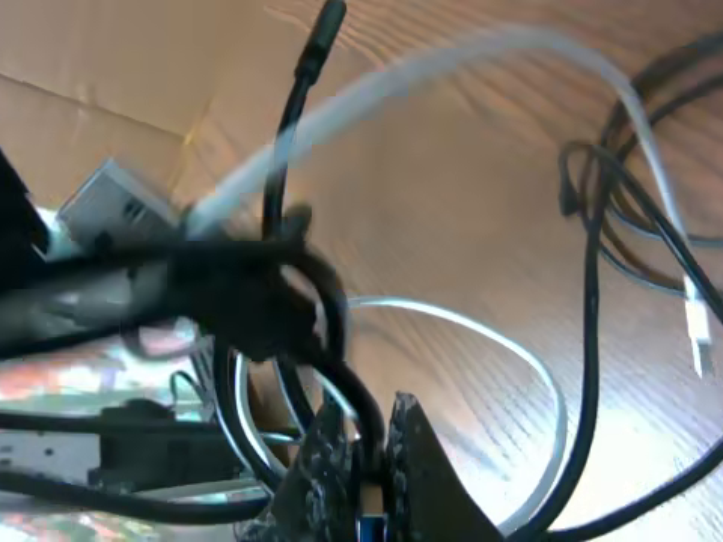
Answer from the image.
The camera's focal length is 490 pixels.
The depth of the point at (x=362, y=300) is 439 millimeters.
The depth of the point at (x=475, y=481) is 323 millimeters.
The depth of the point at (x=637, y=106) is 285 millimeters.
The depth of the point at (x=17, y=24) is 679 millimeters.
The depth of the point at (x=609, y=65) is 302 millimeters.
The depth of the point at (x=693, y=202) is 255 millimeters.
